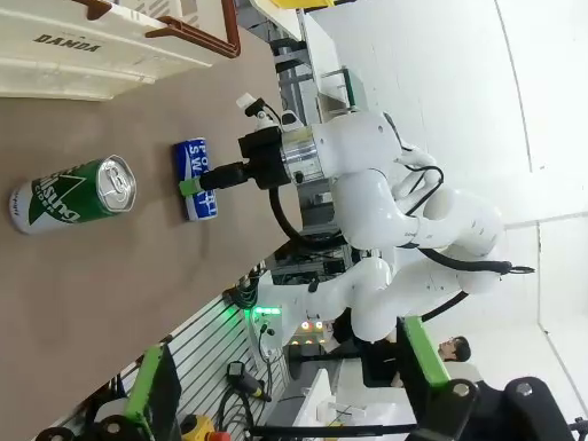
closer to viewer pixel (297, 130) vs pixel (547, 164): pixel (297, 130)
camera range gap pixel (290, 268) over pixel (226, 264): 241 cm
sensor-to-pixel (163, 103) distance: 65 cm
measured depth of pixel (416, 73): 433 cm
estimated depth of pixel (449, 433): 8 cm
